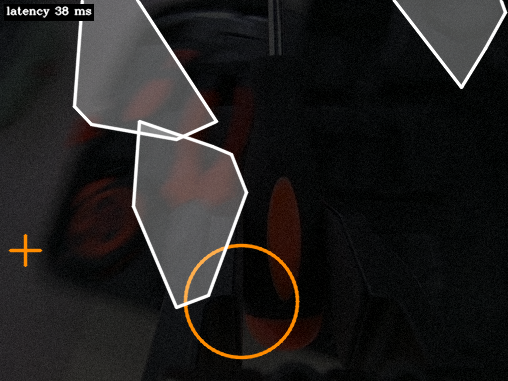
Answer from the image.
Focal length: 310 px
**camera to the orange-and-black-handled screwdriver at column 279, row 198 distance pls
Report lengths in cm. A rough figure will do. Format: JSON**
{"result_cm": 8}

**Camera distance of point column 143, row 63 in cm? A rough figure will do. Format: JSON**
{"result_cm": 26}

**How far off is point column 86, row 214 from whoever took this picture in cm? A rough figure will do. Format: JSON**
{"result_cm": 22}

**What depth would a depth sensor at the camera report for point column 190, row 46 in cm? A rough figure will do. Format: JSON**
{"result_cm": 26}

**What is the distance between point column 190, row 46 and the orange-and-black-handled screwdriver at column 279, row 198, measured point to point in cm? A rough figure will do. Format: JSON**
{"result_cm": 23}

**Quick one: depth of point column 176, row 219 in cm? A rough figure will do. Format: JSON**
{"result_cm": 20}

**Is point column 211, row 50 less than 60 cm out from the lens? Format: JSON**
{"result": true}

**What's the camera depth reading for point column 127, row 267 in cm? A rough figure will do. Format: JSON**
{"result_cm": 19}

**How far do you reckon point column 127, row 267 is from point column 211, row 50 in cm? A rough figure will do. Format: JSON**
{"result_cm": 18}

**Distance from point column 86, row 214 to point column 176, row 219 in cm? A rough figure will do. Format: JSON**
{"result_cm": 7}

